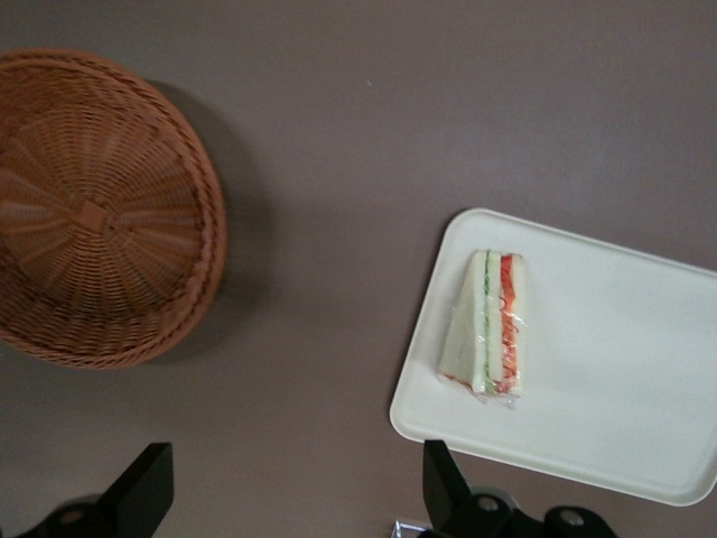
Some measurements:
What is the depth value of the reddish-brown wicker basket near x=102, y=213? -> 17 inches
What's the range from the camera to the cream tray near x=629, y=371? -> 18 inches
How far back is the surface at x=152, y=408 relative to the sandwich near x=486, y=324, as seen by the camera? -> 4 inches
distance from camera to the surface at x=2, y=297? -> 17 inches
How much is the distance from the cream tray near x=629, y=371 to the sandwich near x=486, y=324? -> 8 inches
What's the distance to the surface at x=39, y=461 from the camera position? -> 20 inches
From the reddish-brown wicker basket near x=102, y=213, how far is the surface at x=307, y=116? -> 9 inches
